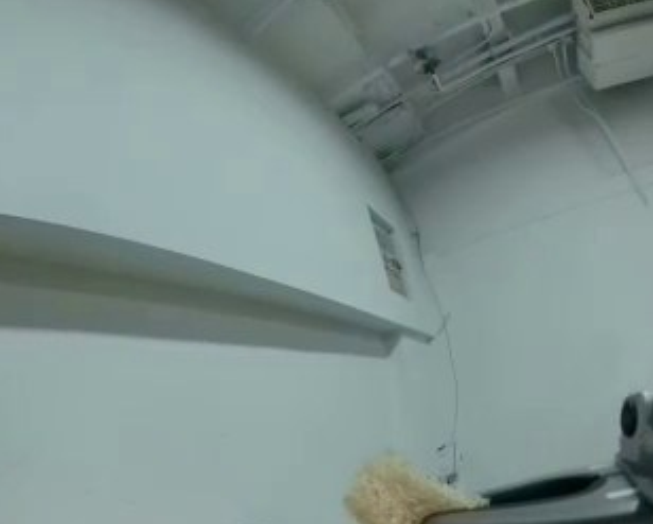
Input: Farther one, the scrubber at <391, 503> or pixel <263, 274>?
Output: pixel <263, 274>
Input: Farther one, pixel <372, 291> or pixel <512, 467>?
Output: pixel <512, 467>
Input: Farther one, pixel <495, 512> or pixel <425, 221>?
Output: pixel <425, 221>
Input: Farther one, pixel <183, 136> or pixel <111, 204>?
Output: pixel <183, 136>
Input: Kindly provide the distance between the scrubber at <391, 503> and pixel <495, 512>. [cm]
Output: 5.2 cm
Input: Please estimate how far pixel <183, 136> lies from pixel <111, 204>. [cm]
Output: 36.3 cm
